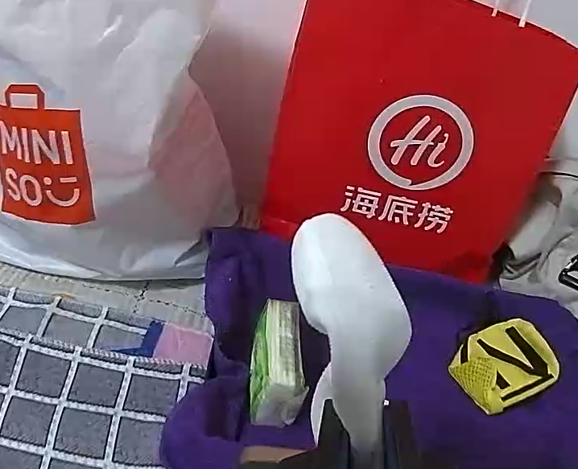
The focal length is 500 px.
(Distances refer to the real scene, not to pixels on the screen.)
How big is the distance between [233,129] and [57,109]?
0.242 meters

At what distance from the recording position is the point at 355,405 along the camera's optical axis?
0.097 meters

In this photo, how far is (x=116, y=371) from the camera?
1.123ft

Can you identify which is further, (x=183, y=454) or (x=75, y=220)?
(x=75, y=220)

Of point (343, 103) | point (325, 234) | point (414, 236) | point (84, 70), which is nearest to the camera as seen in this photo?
point (325, 234)

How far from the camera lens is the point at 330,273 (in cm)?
10.6

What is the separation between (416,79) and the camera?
353 millimetres

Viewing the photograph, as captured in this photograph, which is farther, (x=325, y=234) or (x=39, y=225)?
(x=39, y=225)

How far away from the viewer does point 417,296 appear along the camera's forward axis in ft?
1.451

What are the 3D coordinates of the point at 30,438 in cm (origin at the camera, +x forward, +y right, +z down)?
(28.3, -18.1, 13.0)

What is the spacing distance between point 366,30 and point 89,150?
208mm

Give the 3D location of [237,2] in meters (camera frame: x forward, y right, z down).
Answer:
(0.435, -0.055, -0.221)

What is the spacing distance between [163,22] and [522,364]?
1.275 feet

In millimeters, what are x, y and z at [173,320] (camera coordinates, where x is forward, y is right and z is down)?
(392, -95, 68)

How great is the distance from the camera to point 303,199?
0.428 meters

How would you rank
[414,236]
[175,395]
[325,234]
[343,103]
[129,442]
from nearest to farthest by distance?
[325,234]
[129,442]
[175,395]
[343,103]
[414,236]

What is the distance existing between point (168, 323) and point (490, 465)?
274 mm

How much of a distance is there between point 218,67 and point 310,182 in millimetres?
161

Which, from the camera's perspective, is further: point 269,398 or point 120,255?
point 120,255

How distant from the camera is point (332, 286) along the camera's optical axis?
0.103m

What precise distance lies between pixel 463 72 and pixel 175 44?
8.25 inches

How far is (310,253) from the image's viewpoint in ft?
0.375

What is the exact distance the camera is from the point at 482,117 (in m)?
0.366
